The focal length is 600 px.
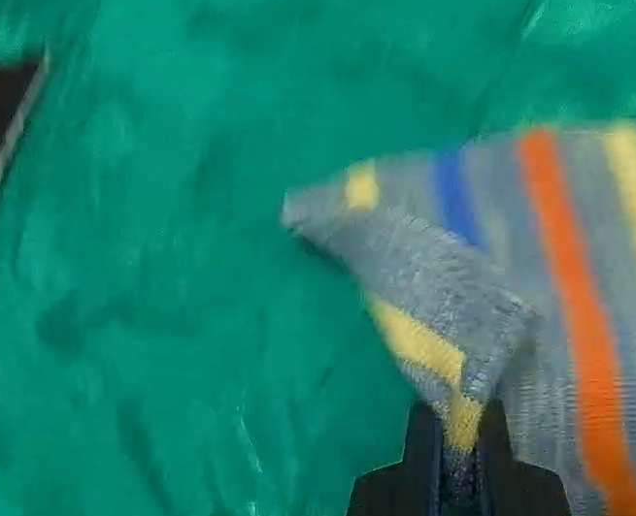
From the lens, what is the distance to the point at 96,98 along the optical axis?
9.59 inches

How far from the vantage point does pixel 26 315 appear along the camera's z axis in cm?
21.1

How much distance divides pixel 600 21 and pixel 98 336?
200mm

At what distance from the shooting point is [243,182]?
195mm

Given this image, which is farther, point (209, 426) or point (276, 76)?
point (276, 76)

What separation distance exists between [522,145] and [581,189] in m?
0.023

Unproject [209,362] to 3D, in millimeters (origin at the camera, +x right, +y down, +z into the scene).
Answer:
(-33, 30, 174)

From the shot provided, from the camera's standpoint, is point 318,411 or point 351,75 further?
point 351,75

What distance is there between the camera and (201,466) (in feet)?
0.534

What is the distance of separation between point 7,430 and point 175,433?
3.12 inches

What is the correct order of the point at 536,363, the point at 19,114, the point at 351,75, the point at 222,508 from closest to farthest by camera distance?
the point at 536,363 → the point at 222,508 → the point at 351,75 → the point at 19,114

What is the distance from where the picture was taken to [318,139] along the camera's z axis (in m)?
0.191

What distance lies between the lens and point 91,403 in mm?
184

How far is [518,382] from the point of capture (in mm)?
135

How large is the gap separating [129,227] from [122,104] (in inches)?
2.41

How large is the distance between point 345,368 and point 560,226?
0.228ft

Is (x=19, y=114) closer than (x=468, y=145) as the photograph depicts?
No

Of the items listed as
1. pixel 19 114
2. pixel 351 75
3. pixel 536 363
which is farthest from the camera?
pixel 19 114

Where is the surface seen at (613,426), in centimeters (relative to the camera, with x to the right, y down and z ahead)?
(6.8, 4.0, 12.4)

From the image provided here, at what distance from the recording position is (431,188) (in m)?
0.167

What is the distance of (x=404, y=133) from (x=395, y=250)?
4.4 cm

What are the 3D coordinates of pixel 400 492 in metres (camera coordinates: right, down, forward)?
(0.012, 0.038, 0.092)

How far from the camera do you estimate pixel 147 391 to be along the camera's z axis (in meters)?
0.178
